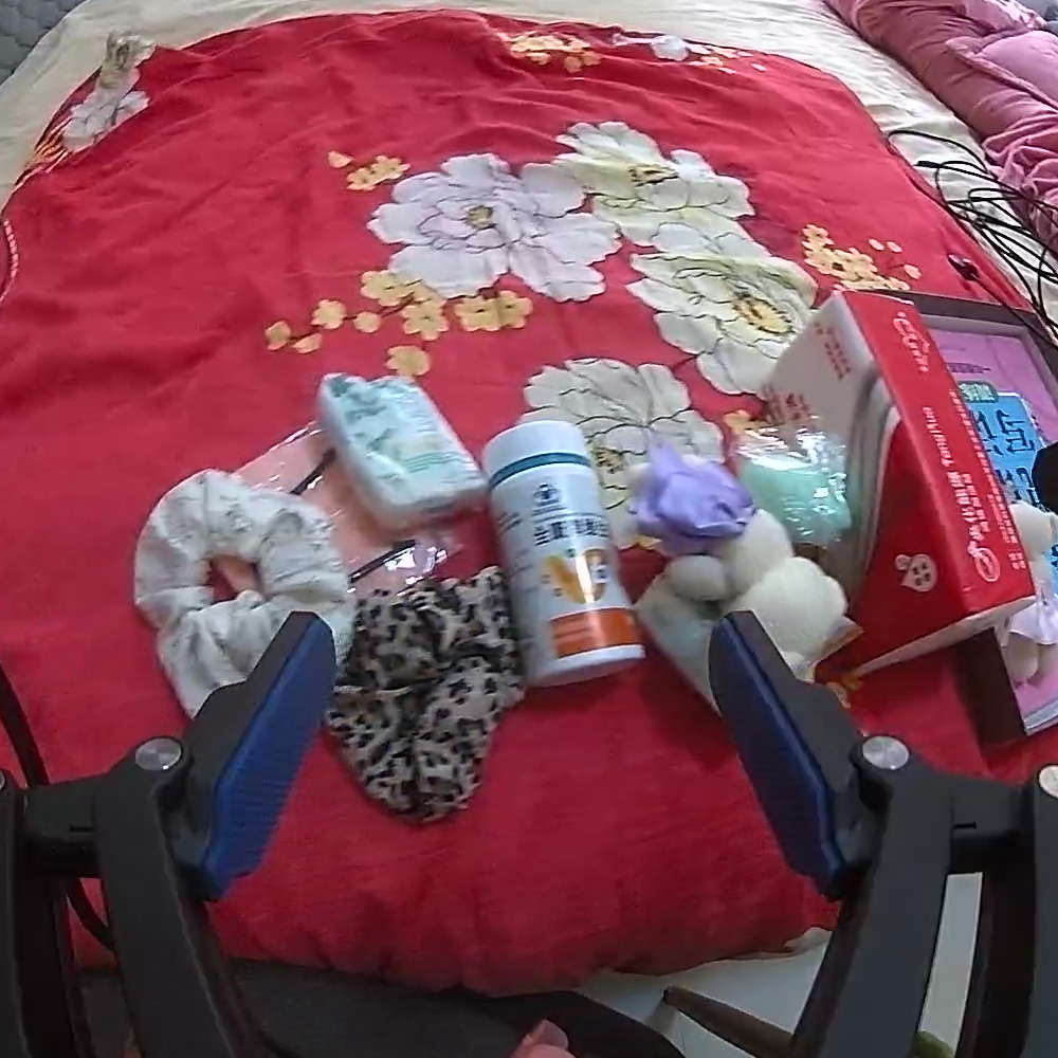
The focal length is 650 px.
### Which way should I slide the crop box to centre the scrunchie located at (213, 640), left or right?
left

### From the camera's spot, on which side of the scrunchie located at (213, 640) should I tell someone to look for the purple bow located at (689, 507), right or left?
right

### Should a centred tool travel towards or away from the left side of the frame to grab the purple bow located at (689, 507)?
away from

